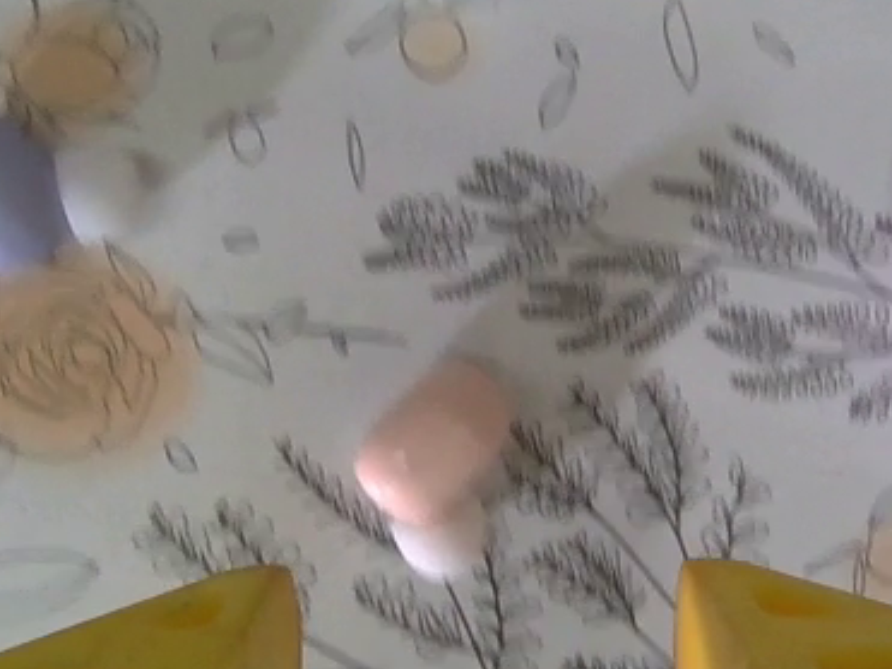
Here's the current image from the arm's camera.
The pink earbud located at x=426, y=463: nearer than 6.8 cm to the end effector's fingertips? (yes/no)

Yes.

